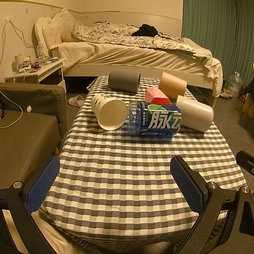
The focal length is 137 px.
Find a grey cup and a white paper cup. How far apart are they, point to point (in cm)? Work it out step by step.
Grey cup: at (124, 81), depth ≈ 42.7 cm
White paper cup: at (109, 112), depth ≈ 28.4 cm
Offset in the image plane ≈ 11.3 cm
Depth offset = 42.7 − 28.4 = 14.3 cm
Distance = √(offset in the image plane² + depth offset²) = √(11.3² + 14.3²) = 18.2 cm
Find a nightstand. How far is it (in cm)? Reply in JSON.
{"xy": [37, 72], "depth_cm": 81.9}
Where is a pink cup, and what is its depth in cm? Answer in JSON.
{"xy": [156, 96], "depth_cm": 31.4}
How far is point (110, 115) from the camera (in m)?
0.29
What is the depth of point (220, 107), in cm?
145.1
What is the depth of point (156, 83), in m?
0.53
